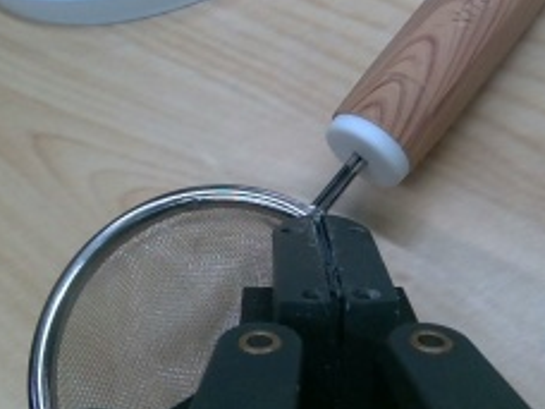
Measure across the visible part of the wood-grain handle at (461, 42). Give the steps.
Real size ~ 2.3 cm
Opposite edges: (419, 8), (494, 68)
Apparent size = sqrt((494 - 419)**2 + (68 - 8)**2) = 96 px
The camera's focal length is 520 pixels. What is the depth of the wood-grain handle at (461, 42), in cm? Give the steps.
Depth = focal length * real size / apparent size = 520 * 2.3 / 96 = 12.5 cm
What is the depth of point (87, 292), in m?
0.13
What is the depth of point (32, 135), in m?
0.17
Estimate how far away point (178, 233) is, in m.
0.13
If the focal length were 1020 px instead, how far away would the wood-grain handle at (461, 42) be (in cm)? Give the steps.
Depth = focal length * real size / apparent size = 1020 * 2.3 / 96 = 24.4 cm
